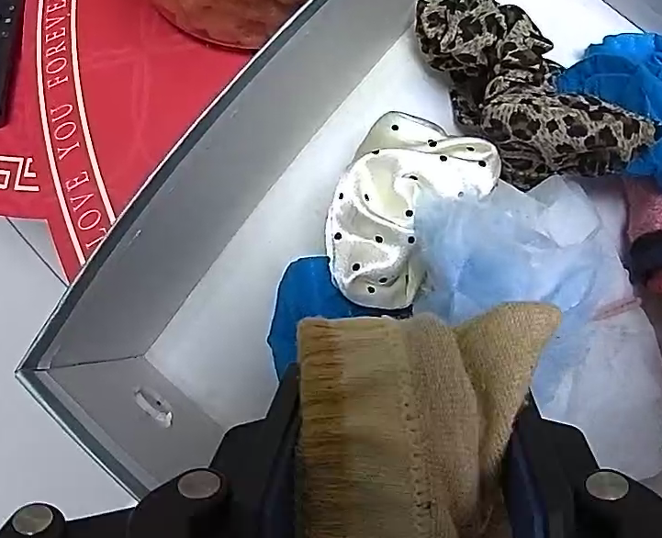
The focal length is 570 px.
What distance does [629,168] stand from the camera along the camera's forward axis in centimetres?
18.4

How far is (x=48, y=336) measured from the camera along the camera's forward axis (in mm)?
149

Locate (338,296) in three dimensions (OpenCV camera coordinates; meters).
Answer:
(0.002, 0.009, 0.188)

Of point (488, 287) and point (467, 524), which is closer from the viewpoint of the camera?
point (467, 524)

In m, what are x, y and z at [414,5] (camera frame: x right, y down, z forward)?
(0.035, -0.117, 0.231)

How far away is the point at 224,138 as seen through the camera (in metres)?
0.168

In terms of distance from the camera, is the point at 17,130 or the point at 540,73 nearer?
the point at 540,73

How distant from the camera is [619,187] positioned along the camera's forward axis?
0.230m

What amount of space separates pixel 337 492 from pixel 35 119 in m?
0.258

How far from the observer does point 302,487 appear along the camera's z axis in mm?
90

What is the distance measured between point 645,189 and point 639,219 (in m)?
0.013

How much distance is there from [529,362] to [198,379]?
0.172m

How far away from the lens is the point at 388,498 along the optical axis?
0.286 feet

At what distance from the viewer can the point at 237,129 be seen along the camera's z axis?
171 mm

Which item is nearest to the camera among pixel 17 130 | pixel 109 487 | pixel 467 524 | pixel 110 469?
pixel 467 524

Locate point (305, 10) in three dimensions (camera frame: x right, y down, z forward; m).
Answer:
(-0.009, -0.073, 0.149)

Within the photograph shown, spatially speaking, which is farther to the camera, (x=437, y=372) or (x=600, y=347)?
(x=600, y=347)

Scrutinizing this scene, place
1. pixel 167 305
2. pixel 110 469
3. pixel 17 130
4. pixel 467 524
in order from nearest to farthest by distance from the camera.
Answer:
pixel 467 524, pixel 110 469, pixel 167 305, pixel 17 130

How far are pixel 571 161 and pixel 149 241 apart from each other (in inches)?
5.53

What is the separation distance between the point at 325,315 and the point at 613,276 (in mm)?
101

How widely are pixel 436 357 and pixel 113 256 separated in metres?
0.102

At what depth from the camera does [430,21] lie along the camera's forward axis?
0.214 m

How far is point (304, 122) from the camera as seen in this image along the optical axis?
22.3 cm
